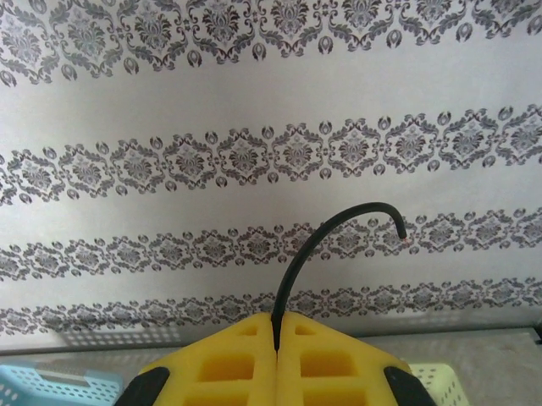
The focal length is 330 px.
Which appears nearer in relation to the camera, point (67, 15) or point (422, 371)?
point (67, 15)

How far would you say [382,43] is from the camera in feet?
0.960

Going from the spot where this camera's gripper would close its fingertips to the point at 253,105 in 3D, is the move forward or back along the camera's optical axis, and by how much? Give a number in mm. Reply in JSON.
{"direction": "forward", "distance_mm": 235}

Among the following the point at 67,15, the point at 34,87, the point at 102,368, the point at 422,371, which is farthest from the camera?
the point at 102,368

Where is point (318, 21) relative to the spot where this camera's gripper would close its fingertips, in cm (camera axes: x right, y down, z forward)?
(3.9, -19.4, 19.0)

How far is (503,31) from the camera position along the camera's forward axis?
0.938 feet

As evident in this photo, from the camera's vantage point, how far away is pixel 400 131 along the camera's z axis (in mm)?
343

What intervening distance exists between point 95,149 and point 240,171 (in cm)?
15.8

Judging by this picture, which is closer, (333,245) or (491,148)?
(491,148)

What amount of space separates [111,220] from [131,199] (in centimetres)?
4.7

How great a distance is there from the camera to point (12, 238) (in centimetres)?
43.4

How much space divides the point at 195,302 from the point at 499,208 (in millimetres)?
437

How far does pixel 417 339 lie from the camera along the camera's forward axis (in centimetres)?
53.5

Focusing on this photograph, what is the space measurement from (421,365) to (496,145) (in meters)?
0.280

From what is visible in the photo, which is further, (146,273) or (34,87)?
(146,273)

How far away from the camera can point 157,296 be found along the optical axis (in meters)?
0.508

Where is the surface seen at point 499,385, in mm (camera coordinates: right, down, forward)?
(322, 252, 465)

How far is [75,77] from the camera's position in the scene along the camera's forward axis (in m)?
0.311

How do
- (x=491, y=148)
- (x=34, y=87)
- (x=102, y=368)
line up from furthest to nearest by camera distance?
(x=102, y=368) → (x=491, y=148) → (x=34, y=87)

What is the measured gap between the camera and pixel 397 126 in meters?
0.340

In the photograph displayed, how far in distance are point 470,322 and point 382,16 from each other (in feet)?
1.636

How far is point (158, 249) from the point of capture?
447 mm

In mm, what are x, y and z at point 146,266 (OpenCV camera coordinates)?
(-175, 84, 468)

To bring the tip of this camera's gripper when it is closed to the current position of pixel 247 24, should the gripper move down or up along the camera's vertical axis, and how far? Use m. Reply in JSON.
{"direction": "up", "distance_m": 0.192}

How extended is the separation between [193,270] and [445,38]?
39.9cm

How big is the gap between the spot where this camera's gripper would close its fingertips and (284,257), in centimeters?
36.6

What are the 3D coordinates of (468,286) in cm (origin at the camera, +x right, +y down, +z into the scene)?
(29.4, 11.9, 49.2)
